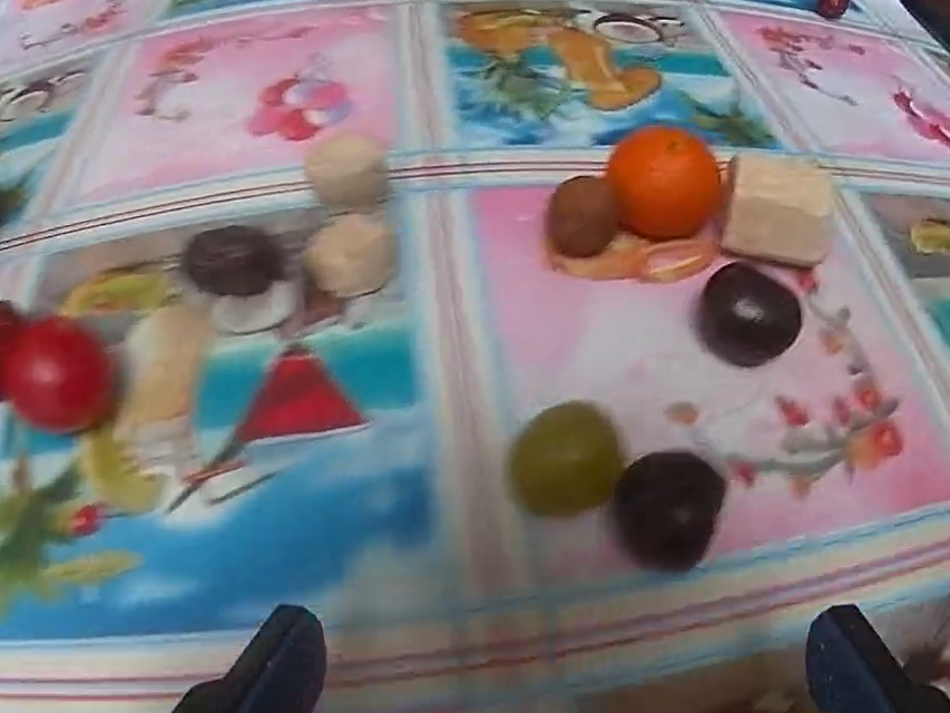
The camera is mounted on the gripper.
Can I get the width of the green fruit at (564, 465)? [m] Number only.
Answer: 0.025
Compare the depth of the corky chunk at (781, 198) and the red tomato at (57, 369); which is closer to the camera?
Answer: red tomato
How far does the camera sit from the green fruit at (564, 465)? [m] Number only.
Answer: 0.142
